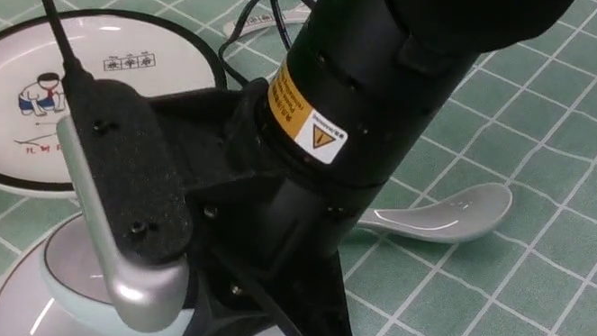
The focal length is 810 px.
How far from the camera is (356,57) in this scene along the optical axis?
0.277 meters

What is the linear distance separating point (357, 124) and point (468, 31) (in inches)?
2.12

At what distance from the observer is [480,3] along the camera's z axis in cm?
25.1

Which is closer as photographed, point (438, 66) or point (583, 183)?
point (438, 66)

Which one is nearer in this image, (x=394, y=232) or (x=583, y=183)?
(x=394, y=232)

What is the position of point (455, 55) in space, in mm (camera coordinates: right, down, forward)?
(52, -37, 270)

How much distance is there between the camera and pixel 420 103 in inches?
11.25

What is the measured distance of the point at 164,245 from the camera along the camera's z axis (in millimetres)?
274

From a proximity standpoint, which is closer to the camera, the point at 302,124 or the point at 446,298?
the point at 302,124

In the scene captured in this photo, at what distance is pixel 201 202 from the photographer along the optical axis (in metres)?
0.310

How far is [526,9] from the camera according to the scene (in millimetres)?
254

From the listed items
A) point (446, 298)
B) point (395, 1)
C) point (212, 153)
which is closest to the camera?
point (395, 1)

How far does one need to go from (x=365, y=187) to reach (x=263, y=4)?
40.4 cm

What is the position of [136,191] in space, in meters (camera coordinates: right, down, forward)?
(-0.056, 0.008, 0.287)

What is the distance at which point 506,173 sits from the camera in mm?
548

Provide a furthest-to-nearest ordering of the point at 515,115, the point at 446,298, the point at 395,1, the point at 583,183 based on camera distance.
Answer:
the point at 515,115, the point at 583,183, the point at 446,298, the point at 395,1

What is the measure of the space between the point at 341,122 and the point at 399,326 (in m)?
0.203

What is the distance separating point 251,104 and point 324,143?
0.139 ft

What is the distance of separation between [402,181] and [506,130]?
0.095m

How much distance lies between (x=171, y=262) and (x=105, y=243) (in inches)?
0.85

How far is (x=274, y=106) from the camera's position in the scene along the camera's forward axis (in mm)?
308

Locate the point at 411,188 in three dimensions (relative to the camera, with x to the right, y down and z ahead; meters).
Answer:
(0.075, 0.014, 0.537)

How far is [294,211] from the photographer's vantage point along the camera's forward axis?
0.307 m
